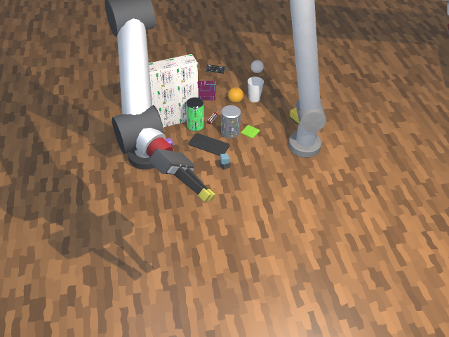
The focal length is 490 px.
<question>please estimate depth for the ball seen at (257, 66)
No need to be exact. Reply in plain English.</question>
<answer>Somewhere near 2.2 m.</answer>
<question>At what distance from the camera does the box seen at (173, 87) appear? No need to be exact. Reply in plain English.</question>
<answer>The box seen at (173, 87) sits about 1.8 m away.</answer>
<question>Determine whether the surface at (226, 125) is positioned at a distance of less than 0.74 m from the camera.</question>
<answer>no</answer>
